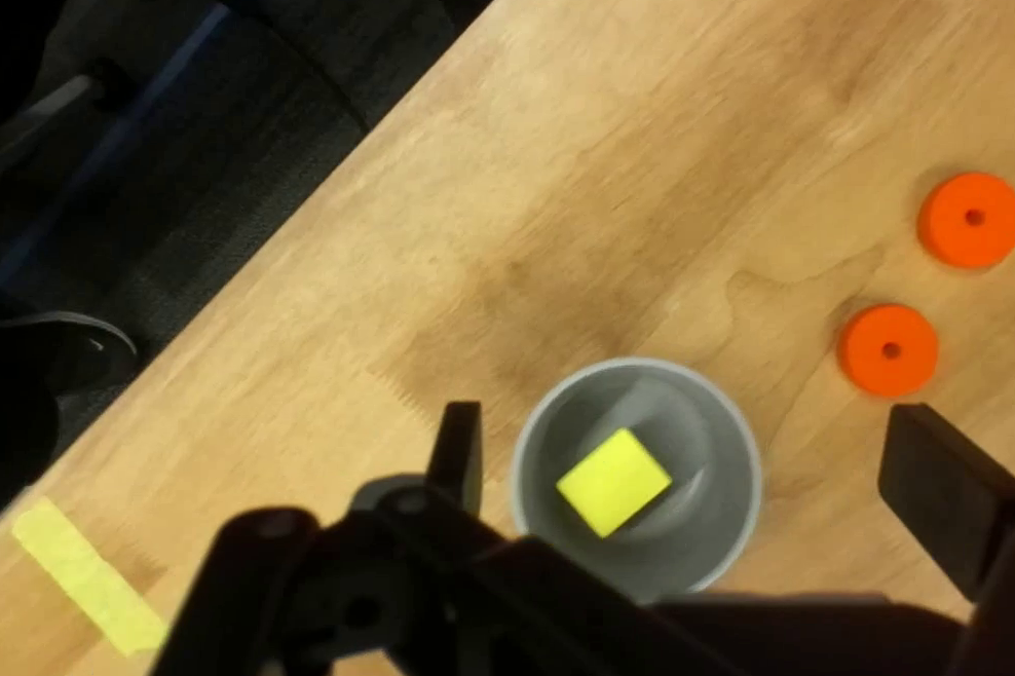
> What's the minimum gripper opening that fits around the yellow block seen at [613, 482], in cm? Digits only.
3.6
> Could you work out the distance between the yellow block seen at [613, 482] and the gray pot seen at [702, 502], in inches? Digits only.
1.6
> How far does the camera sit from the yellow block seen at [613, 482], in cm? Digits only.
28.6
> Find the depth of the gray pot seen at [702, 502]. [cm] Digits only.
29.9
